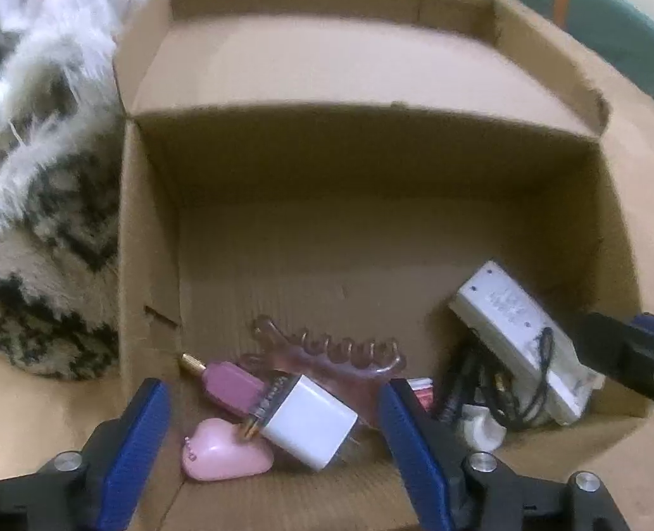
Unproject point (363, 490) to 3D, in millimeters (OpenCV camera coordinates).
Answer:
(21, 111, 171)

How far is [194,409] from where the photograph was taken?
216 millimetres

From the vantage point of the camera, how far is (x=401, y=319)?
0.256m

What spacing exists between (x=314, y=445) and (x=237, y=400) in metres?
0.051

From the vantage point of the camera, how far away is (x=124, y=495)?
6.7 centimetres

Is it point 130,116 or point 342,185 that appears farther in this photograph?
point 342,185

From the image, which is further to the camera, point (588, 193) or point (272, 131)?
point (588, 193)

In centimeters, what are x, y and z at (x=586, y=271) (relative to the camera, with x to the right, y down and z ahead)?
(18.6, 0.2, 23.3)

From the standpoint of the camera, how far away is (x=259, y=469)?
0.645ft

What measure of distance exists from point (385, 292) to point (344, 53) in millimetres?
156

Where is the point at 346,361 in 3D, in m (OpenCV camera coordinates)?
(0.013, 0.060, 0.240)

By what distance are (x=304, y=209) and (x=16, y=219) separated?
0.637ft

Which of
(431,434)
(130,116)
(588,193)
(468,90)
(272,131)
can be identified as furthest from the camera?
(588,193)

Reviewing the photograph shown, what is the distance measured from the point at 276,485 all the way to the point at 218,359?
0.085 m

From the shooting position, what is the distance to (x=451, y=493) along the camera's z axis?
68 millimetres

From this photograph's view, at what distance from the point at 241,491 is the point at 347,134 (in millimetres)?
193

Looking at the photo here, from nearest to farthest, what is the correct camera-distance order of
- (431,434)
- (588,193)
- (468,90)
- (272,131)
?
1. (431,434)
2. (272,131)
3. (468,90)
4. (588,193)

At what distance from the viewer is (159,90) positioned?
0.164 meters

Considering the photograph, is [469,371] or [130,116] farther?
[469,371]

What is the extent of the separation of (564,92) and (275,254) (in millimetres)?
249

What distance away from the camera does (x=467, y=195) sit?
0.925 ft

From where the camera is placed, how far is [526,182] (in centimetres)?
26.2

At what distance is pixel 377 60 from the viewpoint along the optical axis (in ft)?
0.695
